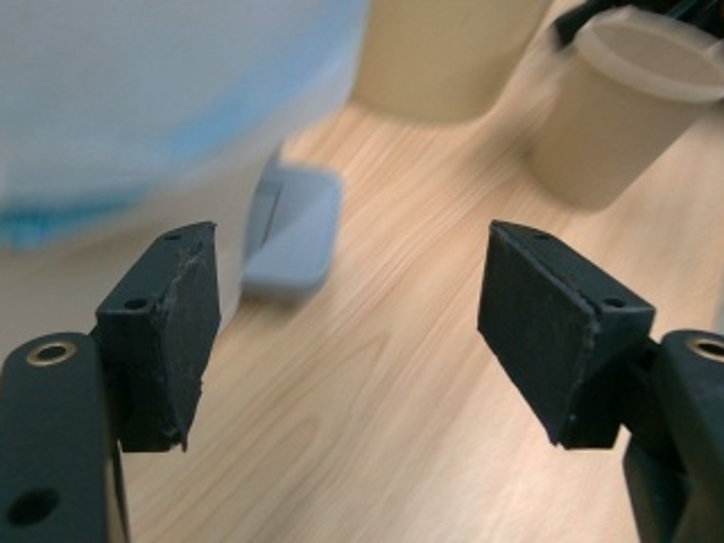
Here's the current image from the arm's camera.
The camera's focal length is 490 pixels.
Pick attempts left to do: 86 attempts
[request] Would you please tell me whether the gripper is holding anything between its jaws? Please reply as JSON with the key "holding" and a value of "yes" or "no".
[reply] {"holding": "no"}
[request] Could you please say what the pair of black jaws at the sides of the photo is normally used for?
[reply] They are normally used for gripping and holding objects.
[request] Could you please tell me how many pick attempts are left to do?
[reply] There are 86 pick attempts left to do.
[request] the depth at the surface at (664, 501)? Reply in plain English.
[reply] About 2.6 inches.
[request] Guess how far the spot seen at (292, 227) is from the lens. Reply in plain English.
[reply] Depth: 8.0 inches.
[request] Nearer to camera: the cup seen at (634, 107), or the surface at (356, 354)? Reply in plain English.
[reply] The surface at (356, 354) is closer to the camera.
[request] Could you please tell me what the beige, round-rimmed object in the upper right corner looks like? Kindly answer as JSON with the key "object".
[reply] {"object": "cup"}
